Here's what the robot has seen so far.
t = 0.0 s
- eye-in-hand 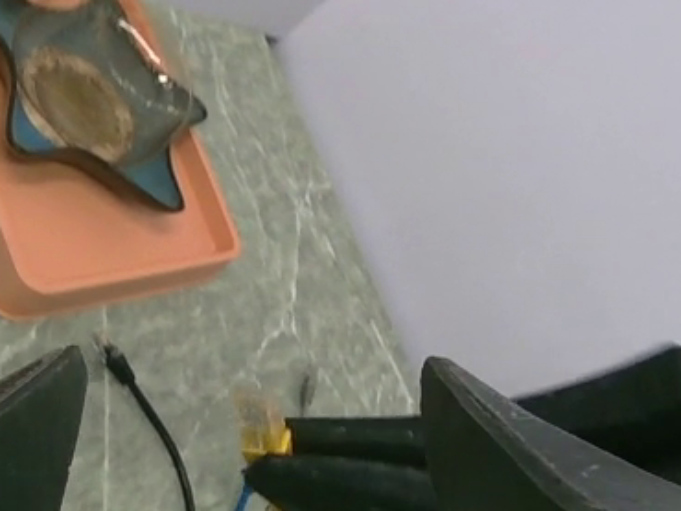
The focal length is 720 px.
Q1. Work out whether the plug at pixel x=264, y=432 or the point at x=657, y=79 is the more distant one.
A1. point at x=657, y=79

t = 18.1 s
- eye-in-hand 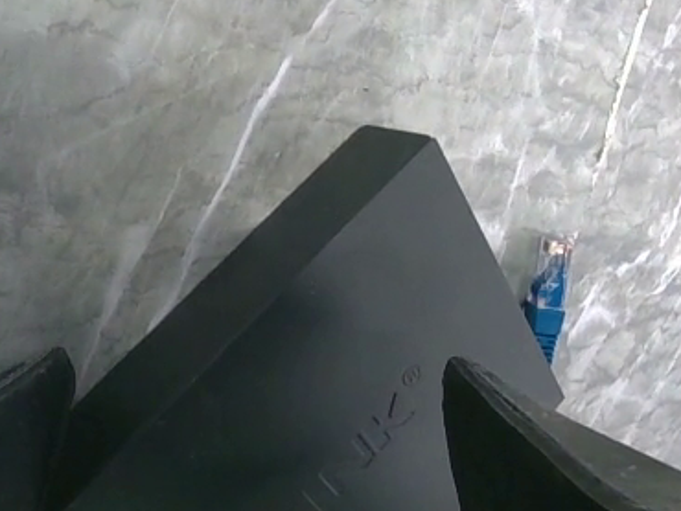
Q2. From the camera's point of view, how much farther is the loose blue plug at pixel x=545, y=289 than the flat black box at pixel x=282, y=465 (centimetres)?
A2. 6.7

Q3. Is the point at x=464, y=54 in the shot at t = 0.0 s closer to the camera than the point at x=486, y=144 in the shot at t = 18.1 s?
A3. No.

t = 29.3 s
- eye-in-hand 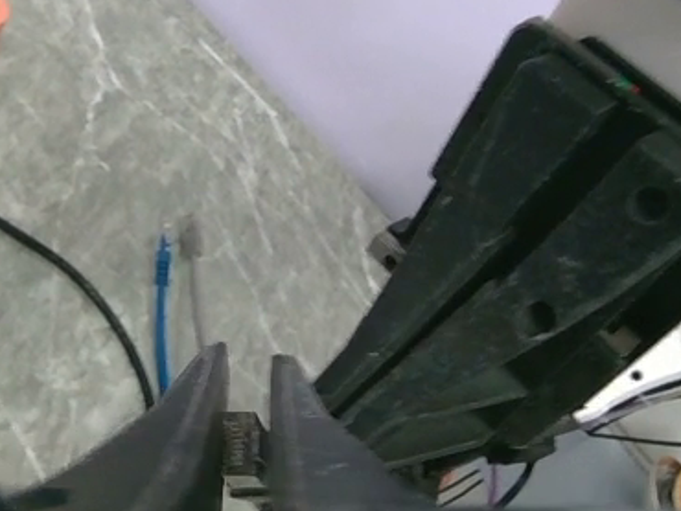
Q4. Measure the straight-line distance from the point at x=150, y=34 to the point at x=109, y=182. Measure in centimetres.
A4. 18.6

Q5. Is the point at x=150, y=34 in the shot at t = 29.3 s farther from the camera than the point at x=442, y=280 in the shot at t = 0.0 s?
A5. No.

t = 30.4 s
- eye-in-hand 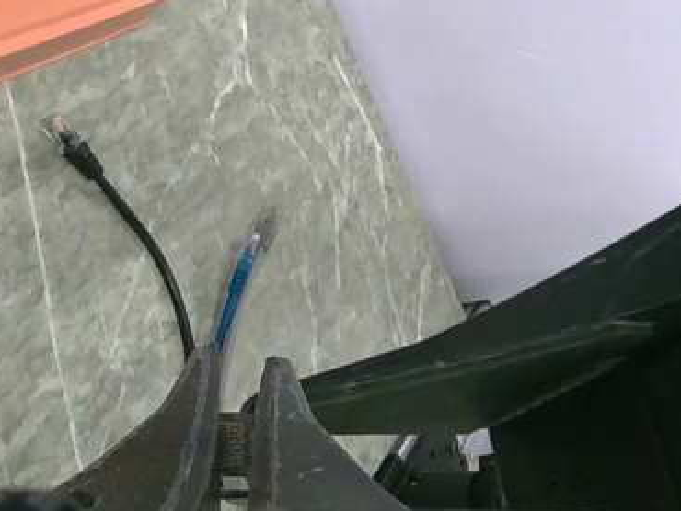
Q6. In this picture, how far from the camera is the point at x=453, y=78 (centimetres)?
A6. 73.3

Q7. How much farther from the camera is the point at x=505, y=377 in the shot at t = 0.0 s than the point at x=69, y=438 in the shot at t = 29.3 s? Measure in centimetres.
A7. 44.7

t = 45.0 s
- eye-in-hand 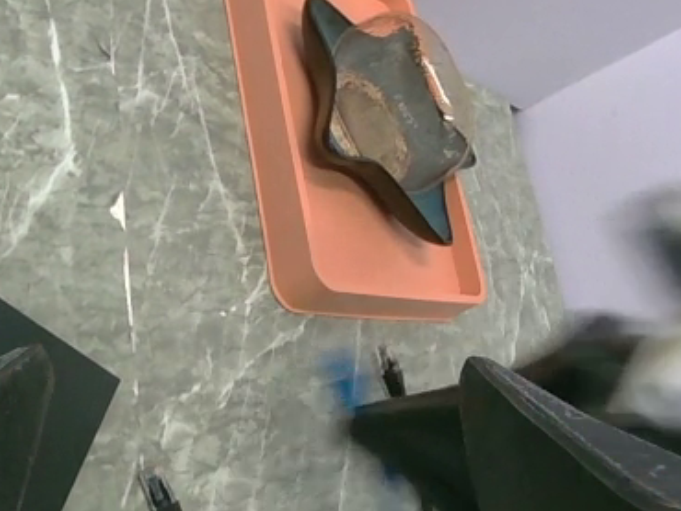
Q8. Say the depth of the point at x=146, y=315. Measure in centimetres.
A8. 40.2

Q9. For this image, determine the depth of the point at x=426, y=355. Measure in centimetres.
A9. 60.2

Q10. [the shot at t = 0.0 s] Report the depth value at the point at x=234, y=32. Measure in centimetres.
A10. 86.7

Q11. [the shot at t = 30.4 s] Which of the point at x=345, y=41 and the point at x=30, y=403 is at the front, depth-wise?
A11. point at x=30, y=403

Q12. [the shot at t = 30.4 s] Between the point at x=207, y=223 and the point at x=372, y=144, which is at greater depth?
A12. point at x=372, y=144

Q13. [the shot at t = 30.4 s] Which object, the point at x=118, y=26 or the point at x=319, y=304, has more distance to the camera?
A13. point at x=319, y=304

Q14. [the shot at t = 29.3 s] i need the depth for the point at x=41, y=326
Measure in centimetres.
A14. 40.4

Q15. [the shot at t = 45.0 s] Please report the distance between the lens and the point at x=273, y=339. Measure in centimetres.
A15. 47.4

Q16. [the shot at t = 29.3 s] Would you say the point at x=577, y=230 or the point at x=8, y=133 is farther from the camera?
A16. point at x=8, y=133

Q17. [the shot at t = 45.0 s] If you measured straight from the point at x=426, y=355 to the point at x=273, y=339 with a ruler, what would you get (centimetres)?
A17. 17.4

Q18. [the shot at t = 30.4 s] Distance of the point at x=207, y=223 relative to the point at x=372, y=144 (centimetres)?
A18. 25.8

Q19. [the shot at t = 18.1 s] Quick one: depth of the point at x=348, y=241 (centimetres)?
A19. 15.2

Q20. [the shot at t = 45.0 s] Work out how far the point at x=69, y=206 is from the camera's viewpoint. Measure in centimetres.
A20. 38.8

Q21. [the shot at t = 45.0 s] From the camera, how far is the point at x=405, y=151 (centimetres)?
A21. 62.0

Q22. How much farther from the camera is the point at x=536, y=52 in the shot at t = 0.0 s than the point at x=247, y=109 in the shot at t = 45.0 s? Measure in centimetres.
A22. 25.7

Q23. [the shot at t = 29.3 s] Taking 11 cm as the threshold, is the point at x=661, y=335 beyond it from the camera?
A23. Yes.

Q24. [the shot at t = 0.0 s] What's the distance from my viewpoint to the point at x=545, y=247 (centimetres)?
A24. 79.7

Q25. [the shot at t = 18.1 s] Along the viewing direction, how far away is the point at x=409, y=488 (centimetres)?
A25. 18.4

